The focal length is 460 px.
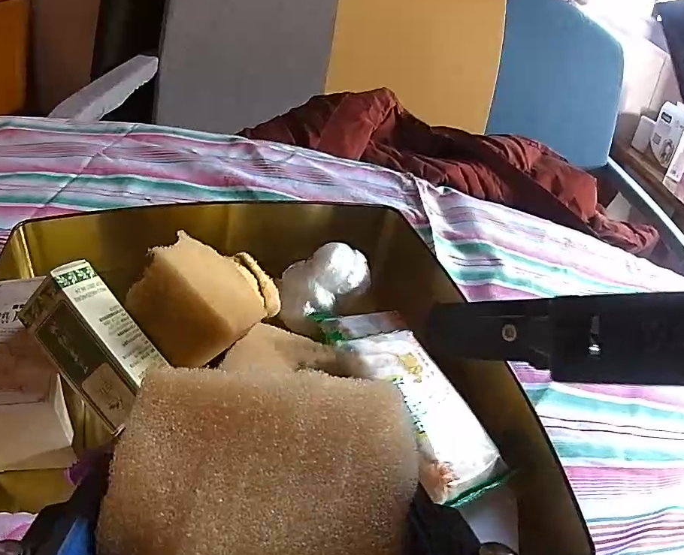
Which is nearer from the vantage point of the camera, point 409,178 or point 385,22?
point 409,178

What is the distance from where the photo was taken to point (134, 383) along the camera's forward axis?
165 mm

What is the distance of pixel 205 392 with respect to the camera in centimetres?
10.7

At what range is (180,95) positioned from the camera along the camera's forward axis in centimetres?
95.0

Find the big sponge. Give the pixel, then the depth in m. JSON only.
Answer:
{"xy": [260, 474], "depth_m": 0.095}

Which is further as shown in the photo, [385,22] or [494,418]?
[385,22]

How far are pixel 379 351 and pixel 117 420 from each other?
130 millimetres

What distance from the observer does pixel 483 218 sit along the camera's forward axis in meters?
0.495

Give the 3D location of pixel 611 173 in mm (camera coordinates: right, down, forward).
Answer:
(709, -284, 1040)

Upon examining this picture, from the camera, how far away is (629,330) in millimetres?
86

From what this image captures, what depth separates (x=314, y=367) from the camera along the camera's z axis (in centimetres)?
23.1

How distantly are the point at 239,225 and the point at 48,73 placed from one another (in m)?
1.268

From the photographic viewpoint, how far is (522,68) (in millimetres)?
950

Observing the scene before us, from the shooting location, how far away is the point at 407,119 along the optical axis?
67.8 centimetres

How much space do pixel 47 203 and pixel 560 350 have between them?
417 millimetres

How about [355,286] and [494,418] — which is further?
[355,286]

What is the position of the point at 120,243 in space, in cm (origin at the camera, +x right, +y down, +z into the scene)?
(-14.9, -2.6, 28.9)

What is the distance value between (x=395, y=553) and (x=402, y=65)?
1011mm
